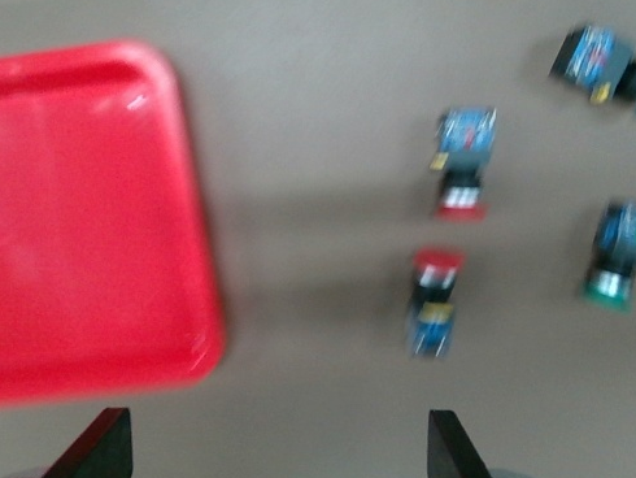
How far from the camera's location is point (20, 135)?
38.0cm

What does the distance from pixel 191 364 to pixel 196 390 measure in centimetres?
4.5

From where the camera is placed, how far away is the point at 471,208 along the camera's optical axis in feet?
1.271

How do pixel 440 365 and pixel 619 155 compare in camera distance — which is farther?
pixel 440 365

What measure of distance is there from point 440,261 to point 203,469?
0.290 m

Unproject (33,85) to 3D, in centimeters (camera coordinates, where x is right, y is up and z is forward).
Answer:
(-21.1, 11.4, 36.5)

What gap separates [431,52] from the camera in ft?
1.213

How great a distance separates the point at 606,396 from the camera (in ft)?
1.465

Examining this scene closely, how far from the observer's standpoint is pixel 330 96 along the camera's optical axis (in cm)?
37.8

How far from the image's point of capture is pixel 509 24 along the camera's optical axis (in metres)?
0.364

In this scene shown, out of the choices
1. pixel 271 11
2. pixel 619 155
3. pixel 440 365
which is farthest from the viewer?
pixel 440 365

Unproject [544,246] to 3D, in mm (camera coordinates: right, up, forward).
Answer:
(184, -6, 410)

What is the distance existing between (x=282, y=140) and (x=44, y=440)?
1.155 feet

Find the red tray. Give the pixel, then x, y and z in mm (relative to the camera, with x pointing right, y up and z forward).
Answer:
(36, 225), at (-225, 11, 399)

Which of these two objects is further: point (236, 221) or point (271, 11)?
point (236, 221)

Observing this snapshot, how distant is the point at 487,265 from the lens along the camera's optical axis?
16.31 inches

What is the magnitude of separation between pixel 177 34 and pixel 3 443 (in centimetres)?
39.9

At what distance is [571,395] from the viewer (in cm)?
44.6
